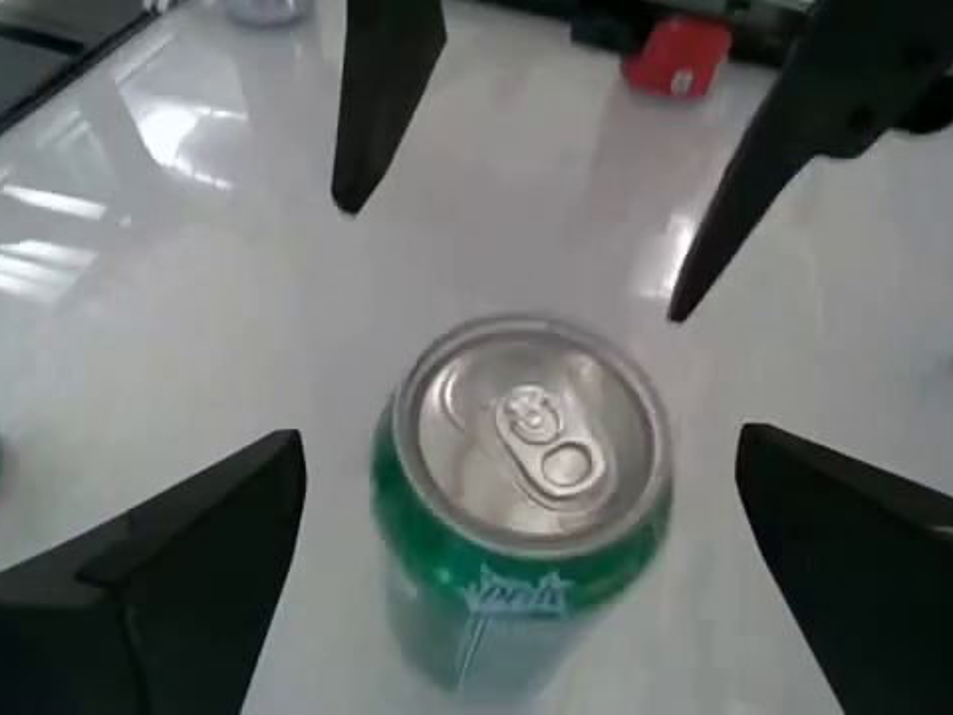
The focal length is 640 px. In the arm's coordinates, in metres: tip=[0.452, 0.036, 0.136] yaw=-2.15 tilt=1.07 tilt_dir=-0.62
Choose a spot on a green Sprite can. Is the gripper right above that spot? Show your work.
Green Sprite can: at (525, 437)
Spot straight below the gripper: (515, 499)
Error right in the picture: about 0.003 m
Error up in the picture: about 0.012 m
Picture right, in the arm's axes = (cos(yaw), sin(yaw)) = (cos(-2.15), sin(-2.15)) = (-0.547, -0.837)
Picture up, in the arm's axes = (-sin(yaw), cos(yaw)) = (0.837, -0.547)
Move = error right * picture right + error up * picture up = 0.003 * (-0.547, -0.837) + 0.012 * (0.837, -0.547) = (0.008, -0.009) m
New position = tip + move = (0.452, 0.036) + (0.008, -0.009) = (0.460, 0.027) m
Distance to move = sqrt(0.008^2 + (-0.009)^2) = 0.012 m
Lined up (within 0.02 m)? 0.012 < 0.02, so yes
